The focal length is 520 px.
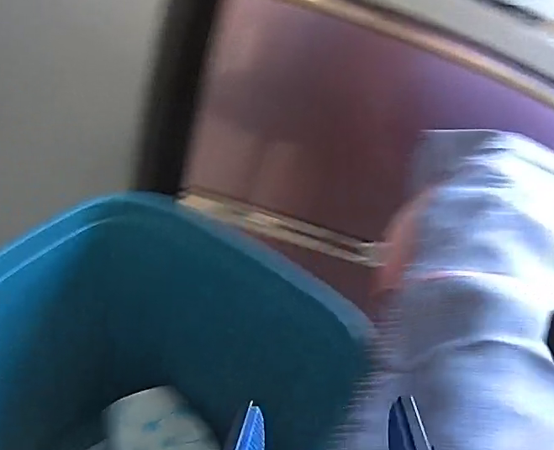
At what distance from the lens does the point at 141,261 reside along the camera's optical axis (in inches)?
12.02

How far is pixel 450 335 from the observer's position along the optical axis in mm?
213

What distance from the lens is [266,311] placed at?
0.288 metres

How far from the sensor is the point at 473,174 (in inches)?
13.83

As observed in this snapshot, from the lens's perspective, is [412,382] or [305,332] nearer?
[412,382]

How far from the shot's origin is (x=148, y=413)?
0.331 metres

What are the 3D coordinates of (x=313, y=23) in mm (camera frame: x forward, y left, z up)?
(584, -39, 240)

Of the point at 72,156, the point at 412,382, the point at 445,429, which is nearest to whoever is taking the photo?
the point at 445,429

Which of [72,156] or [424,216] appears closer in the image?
[424,216]

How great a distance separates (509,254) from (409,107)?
405 millimetres

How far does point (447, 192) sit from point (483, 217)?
54 millimetres

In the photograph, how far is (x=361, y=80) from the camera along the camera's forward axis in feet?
2.012

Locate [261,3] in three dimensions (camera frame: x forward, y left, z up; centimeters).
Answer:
(57.8, 2.3, 26.3)

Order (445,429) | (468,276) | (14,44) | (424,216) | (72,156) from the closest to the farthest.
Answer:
(445,429) < (468,276) < (424,216) < (14,44) < (72,156)

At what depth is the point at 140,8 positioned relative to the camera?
0.505 meters

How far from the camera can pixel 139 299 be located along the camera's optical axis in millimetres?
315

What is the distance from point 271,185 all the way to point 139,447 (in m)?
0.460

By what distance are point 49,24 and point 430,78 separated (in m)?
0.452

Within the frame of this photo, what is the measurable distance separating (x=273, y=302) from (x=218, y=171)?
45.5 centimetres

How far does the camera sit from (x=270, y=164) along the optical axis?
2.297ft

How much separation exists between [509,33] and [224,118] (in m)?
0.373

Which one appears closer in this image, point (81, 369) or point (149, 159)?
point (81, 369)

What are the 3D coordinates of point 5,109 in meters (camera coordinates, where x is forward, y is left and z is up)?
(0.586, 0.346, 0.154)
